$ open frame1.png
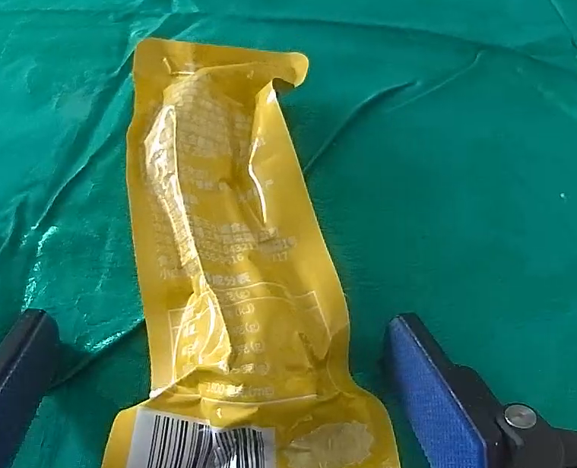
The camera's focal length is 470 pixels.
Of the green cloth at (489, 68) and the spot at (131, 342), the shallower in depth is the spot at (131, 342).
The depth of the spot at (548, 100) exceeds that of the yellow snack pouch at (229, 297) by 92 millimeters.
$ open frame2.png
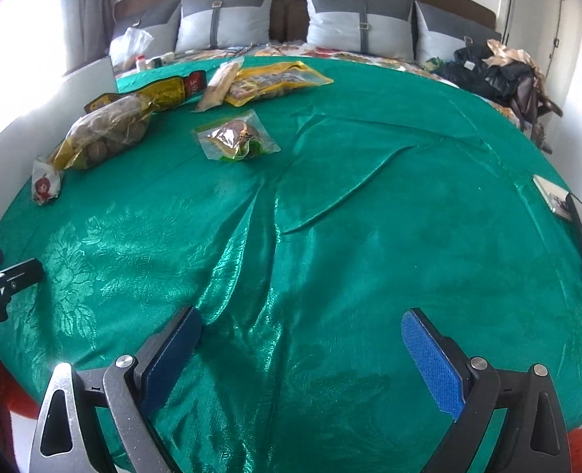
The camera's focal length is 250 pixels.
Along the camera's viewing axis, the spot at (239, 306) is 119 millimeters out.
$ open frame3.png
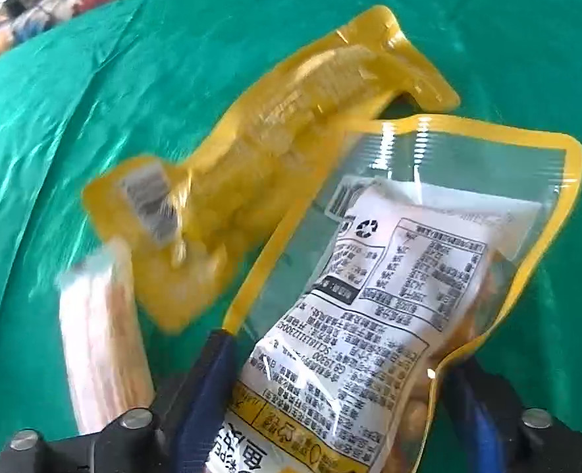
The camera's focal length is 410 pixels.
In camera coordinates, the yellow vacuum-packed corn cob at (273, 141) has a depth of 152 millimeters.
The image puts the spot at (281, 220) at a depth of 143 millimeters.
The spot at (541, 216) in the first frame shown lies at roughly 154 millimeters from the camera.
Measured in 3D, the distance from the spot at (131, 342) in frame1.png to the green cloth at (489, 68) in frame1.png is 192 millimeters.
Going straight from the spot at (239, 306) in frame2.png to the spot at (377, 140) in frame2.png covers 197 millimeters.
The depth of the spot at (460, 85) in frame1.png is 188 millimeters.
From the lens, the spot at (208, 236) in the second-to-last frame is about 146 millimeters away.
